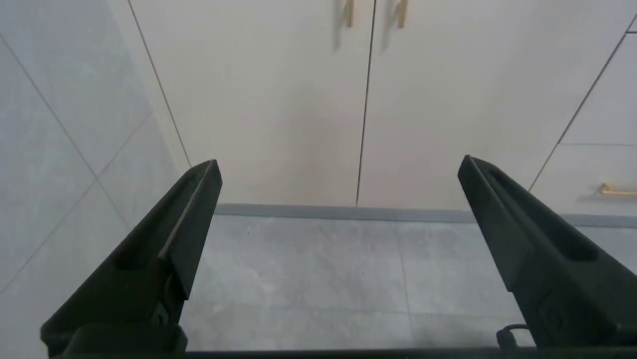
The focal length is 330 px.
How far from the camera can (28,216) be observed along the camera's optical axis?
417 mm

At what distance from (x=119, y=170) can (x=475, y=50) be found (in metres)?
0.68

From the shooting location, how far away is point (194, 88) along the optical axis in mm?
651

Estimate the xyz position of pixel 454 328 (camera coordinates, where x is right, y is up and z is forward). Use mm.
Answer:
(329, -347, 779)

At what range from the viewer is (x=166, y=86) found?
64.8cm

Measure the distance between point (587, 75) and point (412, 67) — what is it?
0.33m

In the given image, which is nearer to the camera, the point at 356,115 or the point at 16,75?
the point at 16,75

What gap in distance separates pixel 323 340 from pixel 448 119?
57.3cm

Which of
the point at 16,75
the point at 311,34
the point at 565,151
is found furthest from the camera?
the point at 565,151

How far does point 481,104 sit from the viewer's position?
655 millimetres

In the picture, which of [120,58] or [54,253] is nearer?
[54,253]

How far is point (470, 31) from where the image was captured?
558 millimetres

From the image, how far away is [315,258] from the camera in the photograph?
90.4 centimetres

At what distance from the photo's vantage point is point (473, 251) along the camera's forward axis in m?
0.91

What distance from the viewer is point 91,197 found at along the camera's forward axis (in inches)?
20.53

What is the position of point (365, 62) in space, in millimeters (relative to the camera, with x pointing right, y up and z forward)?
(89, 227, 605)

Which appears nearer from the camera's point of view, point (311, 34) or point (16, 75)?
point (16, 75)

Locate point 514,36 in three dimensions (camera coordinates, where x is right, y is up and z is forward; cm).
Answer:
(34.2, 25.8, 56.1)

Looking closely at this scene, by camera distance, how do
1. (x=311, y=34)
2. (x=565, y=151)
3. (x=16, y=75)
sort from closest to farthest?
(x=16, y=75) < (x=311, y=34) < (x=565, y=151)

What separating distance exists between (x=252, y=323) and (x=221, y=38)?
0.63m

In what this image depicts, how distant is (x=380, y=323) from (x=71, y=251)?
650 millimetres

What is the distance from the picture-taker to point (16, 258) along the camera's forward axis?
405 millimetres

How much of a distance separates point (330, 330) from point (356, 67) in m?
0.59
